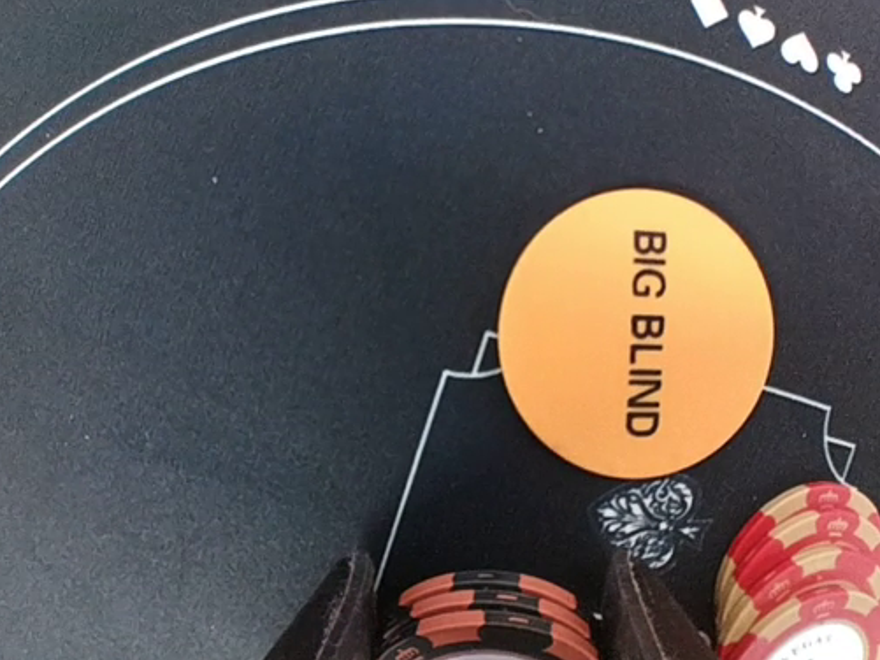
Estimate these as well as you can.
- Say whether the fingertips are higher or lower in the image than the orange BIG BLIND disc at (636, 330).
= lower
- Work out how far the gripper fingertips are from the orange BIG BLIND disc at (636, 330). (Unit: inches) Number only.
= 2.0
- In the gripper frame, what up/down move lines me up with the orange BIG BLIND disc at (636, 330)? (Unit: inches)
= up 1.5
